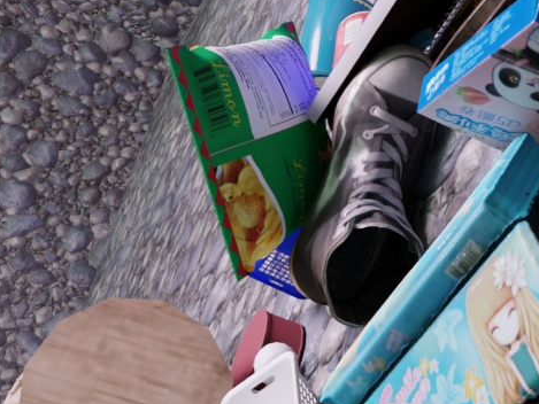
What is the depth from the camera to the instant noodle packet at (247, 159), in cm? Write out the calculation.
Edges: (222, 46), (301, 298)
Actual size across the view ≈ 24.0 cm
Size in the image = √((301 − 222)² + (298 − 46)²) = 264 px
Focal length ≈ 1050 px
Depth = focal length × actual size / size in the image = 1050 × 24.0 / 264 = 95.5 cm
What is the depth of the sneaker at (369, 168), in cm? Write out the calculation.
Edges: (417, 48), (337, 319)
Actual size across the view ≈ 23.3 cm
Size in the image = √((417 − 337)² + (319 − 48)²) = 283 px
Depth = focal length × actual size / size in the image = 1050 × 23.3 / 283 = 86.4 cm
